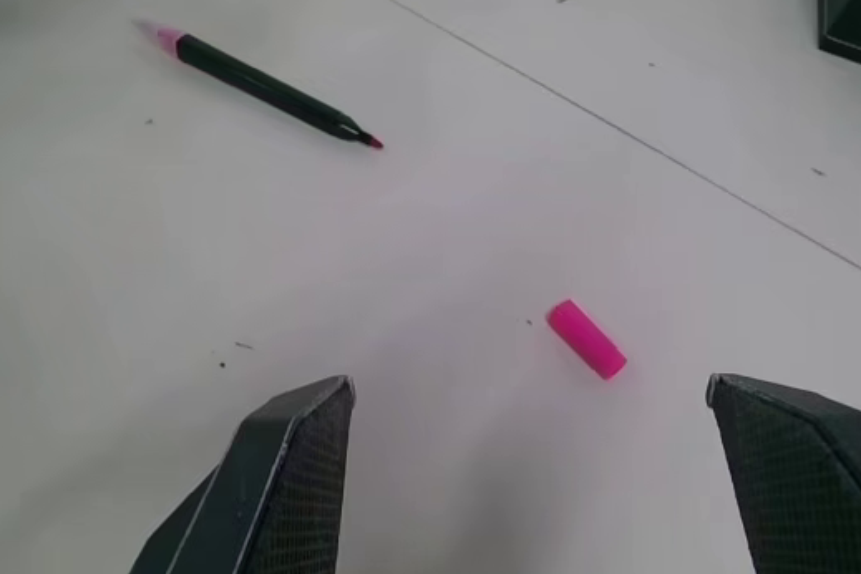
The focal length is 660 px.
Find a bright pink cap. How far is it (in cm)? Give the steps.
Position in the image: (568, 319)
Edge pixels: (554, 307), (618, 371)
Size in pixels = √((618 - 554)² + (371 - 307)²) = 91 px
True size ≈ 3.1 cm
Distance from the camera = focal length · true size / size in pixels = 660 · 3.1 / 91 = 22.5 cm
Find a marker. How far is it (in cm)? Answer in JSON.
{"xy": [188, 48], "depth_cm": 25.1}
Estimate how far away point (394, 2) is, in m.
0.303
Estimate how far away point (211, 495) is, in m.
0.066
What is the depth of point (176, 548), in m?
0.061
